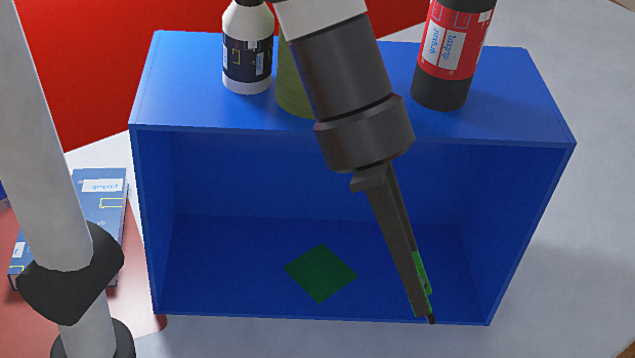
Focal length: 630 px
Tell me the distance between the camera and the tile seen at <320, 272>. Answer in centimetres. Roughly is fine. 90 cm.
Please identify which of the spot at <443, 278> and the spot at <18, 46> is nearest the camera. The spot at <18, 46>.
am i right that the spot at <227, 222> is further from camera than the spot at <324, 90>
Answer yes or no. Yes.
Can you estimate how far the tile seen at <320, 272> is from the spot at <443, 278> (centimetres)? Roughly is fine. 18 cm.
I'd like the distance from the camera to the spot at <357, 279>. Answer in centimetres. Roughly is fine. 90 cm.
Range to the spot at <470, 282> (centimetres)? Roughly is fine. 91 cm.
